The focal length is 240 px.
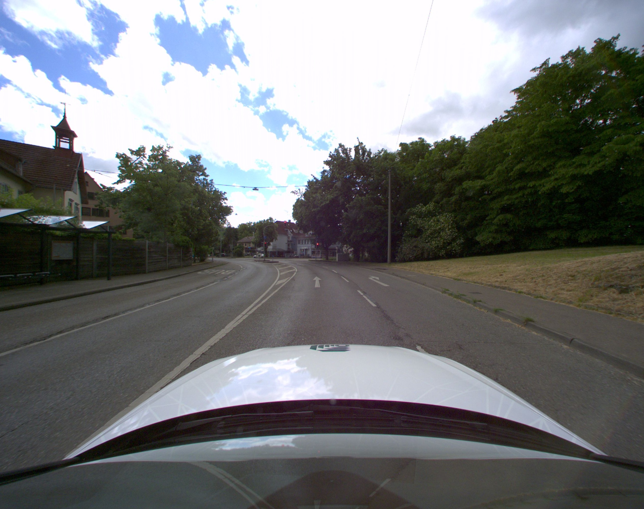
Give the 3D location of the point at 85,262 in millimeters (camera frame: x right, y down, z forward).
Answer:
(-11800, 442, 11805)

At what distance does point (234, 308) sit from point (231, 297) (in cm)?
190

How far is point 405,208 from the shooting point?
30.4 metres

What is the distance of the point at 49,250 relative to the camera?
1038 cm

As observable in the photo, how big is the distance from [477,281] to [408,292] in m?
3.89

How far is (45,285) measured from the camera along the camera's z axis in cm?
965

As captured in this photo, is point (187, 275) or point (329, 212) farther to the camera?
point (329, 212)

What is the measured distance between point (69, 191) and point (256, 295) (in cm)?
2966

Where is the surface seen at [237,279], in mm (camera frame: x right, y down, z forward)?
(-5359, 1566, 14584)

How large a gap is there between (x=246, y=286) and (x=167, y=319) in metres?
5.64

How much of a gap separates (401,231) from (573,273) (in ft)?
70.6

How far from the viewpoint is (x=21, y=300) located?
6.82m

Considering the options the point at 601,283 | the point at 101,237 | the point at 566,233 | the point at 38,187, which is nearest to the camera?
the point at 601,283

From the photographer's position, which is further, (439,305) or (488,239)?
(488,239)

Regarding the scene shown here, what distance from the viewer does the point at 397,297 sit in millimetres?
8043

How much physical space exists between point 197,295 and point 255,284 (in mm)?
3103

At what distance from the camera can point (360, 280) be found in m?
13.1

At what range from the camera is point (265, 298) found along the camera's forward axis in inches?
318

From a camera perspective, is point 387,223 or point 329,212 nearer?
point 387,223

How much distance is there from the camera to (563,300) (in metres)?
6.55

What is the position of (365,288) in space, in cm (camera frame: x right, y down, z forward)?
(165, 148, 1032)

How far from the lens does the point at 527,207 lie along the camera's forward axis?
68.7ft

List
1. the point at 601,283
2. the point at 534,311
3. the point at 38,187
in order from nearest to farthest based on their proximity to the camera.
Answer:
1. the point at 534,311
2. the point at 601,283
3. the point at 38,187
